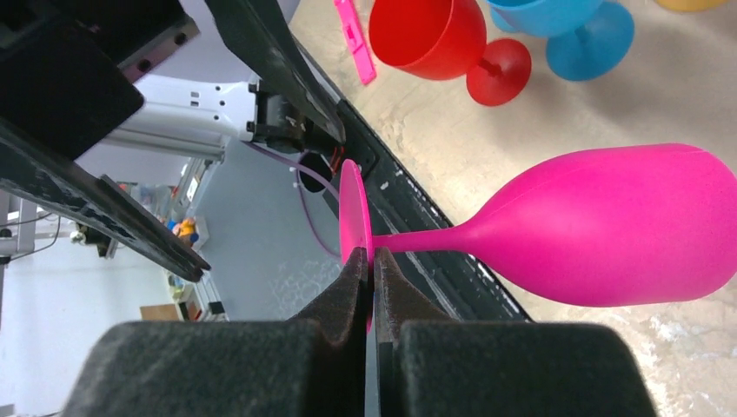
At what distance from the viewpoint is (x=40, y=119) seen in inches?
5.46

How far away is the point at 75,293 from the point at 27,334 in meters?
0.35

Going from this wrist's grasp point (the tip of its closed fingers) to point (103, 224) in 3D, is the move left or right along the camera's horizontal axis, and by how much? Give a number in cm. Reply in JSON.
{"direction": "left", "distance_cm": 9.0}

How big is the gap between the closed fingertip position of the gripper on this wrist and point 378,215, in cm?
36.7

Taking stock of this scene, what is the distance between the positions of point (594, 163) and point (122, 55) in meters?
0.21

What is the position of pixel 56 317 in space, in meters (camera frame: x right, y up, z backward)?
(-1.940, -0.624, -2.263)

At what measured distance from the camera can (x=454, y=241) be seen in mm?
172

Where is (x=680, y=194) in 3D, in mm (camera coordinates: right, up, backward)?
(126, 9, -155)

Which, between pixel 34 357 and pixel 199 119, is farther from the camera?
pixel 34 357

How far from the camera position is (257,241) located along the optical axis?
713 mm

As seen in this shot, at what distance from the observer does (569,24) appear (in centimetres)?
26.1

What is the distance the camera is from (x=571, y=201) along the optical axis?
15.9 centimetres

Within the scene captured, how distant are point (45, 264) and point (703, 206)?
323.7cm

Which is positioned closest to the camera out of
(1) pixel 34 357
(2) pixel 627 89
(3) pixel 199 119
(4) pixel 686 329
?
(4) pixel 686 329

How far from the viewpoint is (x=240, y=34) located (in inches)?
6.06

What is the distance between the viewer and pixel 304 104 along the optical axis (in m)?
0.16

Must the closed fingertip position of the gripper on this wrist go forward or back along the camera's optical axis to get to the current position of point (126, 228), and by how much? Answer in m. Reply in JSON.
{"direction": "back", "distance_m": 0.022}

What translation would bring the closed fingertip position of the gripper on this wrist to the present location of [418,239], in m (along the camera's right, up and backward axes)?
(0.020, 0.004, -0.017)

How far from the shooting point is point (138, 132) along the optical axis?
68.2cm

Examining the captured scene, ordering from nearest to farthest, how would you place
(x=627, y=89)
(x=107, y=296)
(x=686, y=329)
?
1. (x=686, y=329)
2. (x=627, y=89)
3. (x=107, y=296)

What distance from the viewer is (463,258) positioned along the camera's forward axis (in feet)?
1.43

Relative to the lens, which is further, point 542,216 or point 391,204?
point 391,204

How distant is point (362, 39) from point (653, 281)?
50.1cm

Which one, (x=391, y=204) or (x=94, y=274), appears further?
(x=94, y=274)

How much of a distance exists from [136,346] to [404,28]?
0.36m

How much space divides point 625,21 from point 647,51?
3.6 cm

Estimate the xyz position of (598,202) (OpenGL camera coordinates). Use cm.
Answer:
(9.3, 0.5, -15.6)
